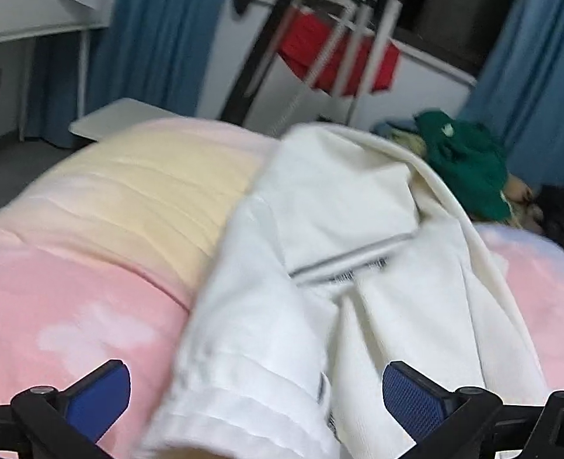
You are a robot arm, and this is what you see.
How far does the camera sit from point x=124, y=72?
69.5 inches
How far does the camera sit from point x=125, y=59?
68.4 inches
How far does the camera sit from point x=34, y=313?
10.6 inches
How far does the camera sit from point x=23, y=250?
12.7 inches
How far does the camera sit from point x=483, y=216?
51.8 inches
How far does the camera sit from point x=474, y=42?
66.3 inches
